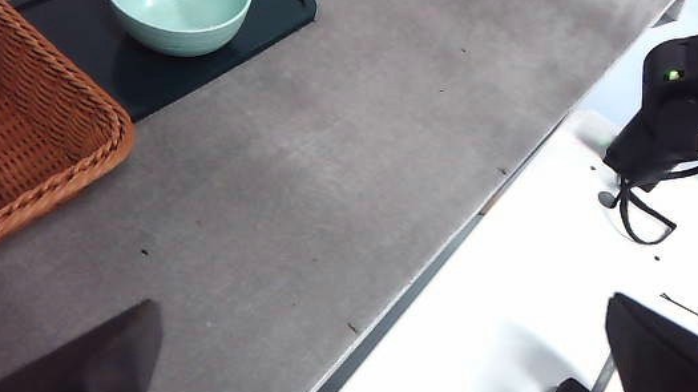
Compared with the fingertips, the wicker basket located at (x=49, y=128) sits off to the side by 25 cm to the left.
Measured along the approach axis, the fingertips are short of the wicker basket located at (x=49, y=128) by 33 cm.
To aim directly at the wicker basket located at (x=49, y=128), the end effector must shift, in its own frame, down.
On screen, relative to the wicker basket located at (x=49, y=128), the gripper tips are lower.
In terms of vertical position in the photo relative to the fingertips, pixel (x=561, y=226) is further up.
